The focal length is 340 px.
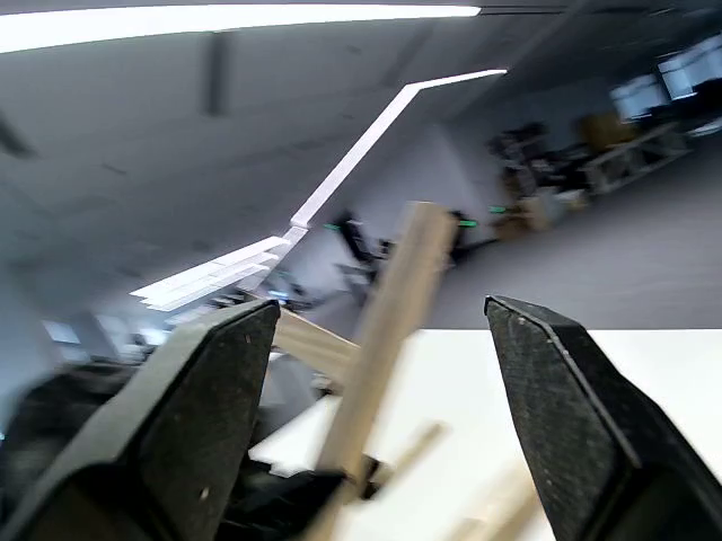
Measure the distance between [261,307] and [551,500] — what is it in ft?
0.26

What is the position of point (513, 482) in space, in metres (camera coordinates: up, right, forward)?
(-0.164, 0.122, 0.289)

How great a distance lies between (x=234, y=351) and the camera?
0.244 feet

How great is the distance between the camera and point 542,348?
6.9cm

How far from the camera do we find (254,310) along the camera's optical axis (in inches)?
3.36

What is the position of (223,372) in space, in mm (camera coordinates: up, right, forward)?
(-17, -29, 69)

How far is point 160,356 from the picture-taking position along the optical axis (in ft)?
0.20

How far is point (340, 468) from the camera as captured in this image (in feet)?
0.55

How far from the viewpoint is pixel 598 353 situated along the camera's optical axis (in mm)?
63

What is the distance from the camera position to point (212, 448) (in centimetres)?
6.5

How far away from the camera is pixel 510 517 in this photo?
0.28 metres

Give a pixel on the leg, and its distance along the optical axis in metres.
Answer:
(389, 317), 0.189 metres

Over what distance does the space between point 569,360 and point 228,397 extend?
0.07m

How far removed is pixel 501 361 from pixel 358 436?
11.0cm

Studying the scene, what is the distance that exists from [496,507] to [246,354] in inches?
11.29
